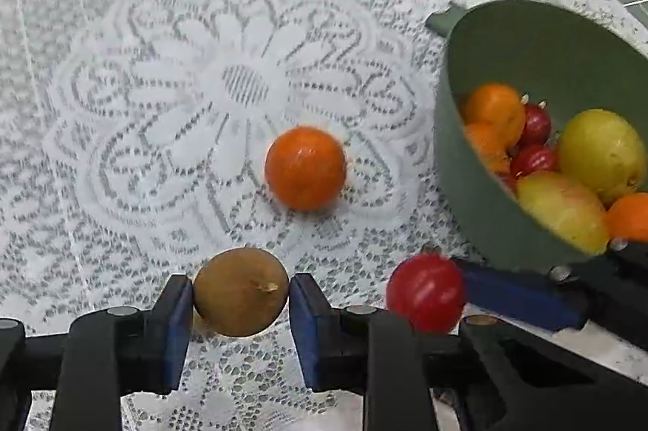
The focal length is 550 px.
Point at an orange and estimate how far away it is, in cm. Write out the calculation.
Location: (305, 168)
Edge pixels: (305, 125), (305, 213)
Apparent size = 213 - 125 = 88 px
Actual size: about 4.6 cm
Distance from the camera = focal length * actual size / apparent size = 550 * 4.6 / 88 = 28.8 cm
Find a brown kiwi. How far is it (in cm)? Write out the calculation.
Location: (241, 292)
Edge pixels: (239, 248), (243, 337)
Apparent size = sqrt((243 - 239)^2 + (337 - 248)^2) = 89 px
Actual size: about 2.5 cm
Distance from the camera = focal length * actual size / apparent size = 550 * 2.5 / 89 = 15.4 cm
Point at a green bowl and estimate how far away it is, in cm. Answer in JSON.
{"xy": [539, 32], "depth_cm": 32.6}
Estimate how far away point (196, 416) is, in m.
0.233
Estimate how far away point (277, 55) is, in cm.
37.7
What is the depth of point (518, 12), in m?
0.316
